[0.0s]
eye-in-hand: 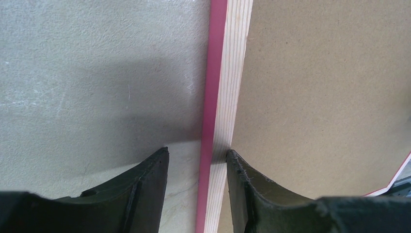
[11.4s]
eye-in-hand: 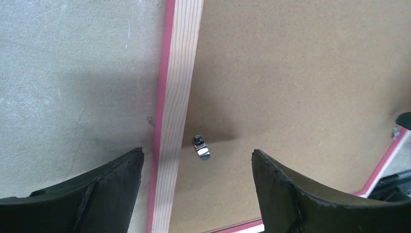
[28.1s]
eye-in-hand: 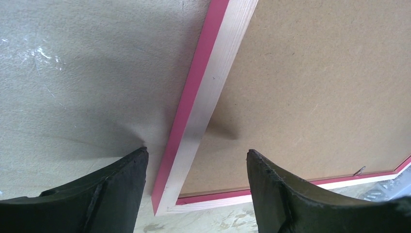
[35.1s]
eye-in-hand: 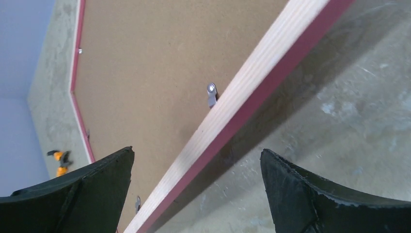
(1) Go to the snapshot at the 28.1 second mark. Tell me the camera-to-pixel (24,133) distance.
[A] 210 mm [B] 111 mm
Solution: [B] 111 mm
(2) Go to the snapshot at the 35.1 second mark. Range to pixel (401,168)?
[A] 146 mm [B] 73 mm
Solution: [A] 146 mm
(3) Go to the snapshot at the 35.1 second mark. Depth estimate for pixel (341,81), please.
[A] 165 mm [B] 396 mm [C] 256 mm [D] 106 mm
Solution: [A] 165 mm
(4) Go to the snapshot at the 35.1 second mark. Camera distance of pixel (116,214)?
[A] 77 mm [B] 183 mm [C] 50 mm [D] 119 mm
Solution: [D] 119 mm
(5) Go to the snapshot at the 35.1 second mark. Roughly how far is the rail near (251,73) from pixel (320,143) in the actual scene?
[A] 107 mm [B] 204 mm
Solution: [A] 107 mm
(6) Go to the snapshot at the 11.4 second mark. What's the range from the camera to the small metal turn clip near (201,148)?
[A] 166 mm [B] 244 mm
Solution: [A] 166 mm
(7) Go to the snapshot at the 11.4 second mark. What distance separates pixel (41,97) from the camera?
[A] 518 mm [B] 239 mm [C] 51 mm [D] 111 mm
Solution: [D] 111 mm
